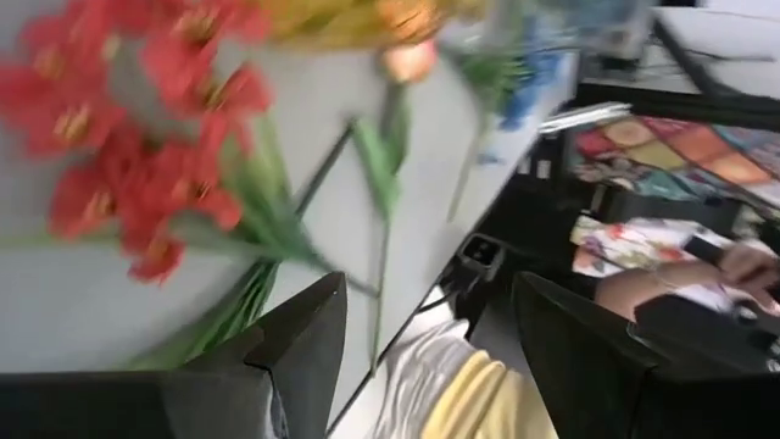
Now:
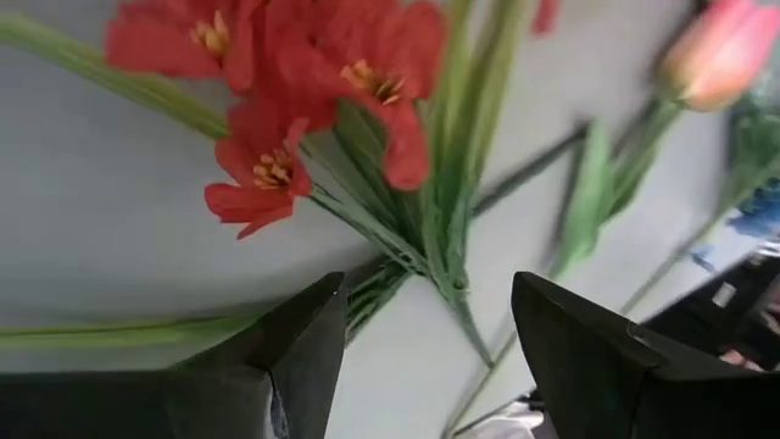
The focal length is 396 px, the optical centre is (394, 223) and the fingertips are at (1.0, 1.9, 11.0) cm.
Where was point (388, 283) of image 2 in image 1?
[265, 275]
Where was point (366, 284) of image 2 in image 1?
[251, 282]
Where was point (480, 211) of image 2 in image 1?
[303, 210]
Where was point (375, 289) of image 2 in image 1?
[259, 282]
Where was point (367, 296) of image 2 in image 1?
[255, 289]
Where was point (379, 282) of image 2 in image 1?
[261, 276]
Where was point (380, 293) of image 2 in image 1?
[263, 283]
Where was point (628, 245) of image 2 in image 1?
[430, 172]
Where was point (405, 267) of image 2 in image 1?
[270, 261]
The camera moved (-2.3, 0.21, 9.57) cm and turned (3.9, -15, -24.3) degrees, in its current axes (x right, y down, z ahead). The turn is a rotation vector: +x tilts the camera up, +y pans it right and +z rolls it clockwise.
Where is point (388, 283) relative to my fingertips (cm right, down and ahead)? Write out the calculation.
Same point in image 1: (265, 275)
Lens distortion: small
With the camera's turn undone = (265, 275) rotated by (-3.9, 15, 24.3) degrees = (355, 264)
Shift in x = 355 − 388 = -33 px
Pixels from centre = 355 − 394 = -39 px
Depth = (focal length × move right − pixels from centre × move ahead) ÷ shift = (396 × (-2.3) − (-39) × 9.57) ÷ (-33) = (-910.8 − (-373.23)) ÷ (-33) = -537.57 ÷ (-33) = 16.3 cm
Right of the camera = (x − centre x) × depth ÷ focal length = (388 − 394) × 16.3 ÷ 396 = -0.2 cm
Down from the camera = (y − centre y) × depth ÷ focal length = (283 − 223) × 16.3 ÷ 396 = 2.5 cm
From the fingertips = (right, down, depth) − fingertips = (-0.2, 2.5, 16.3) − (1.0, 1.9, 11.0) = (-1.2, 0.6, 5.3) cm
Between the fingers? no
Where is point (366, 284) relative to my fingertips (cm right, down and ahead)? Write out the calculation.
Same point in image 1: (251, 282)
Lens distortion: small
With the camera's turn undone = (251, 282) rotated by (-3.9, 15, 24.3) degrees = (341, 265)
Shift in x = 341 − 366 = -25 px
Pixels from centre = 341 − 394 = -53 px
Depth = (focal length × move right − pixels from centre × move ahead) ÷ shift = (396 × (-2.3) − (-53) × 9.57) ÷ (-25) = (-910.8 − (-507.21)) ÷ (-25) = -403.59 ÷ (-25) = 16.1 cm
Right of the camera = (x − centre x) × depth ÷ focal length = (366 − 394) × 16.1 ÷ 396 = -1.1 cm
Down from the camera = (y − centre y) × depth ÷ focal length = (284 − 223) × 16.1 ÷ 396 = 2.5 cm
From the fingertips = (right, down, depth) − fingertips = (-1.1, 2.5, 16.1) − (1.0, 1.9, 11.0) = (-2.1, 0.6, 5.1) cm
Between the fingers? no
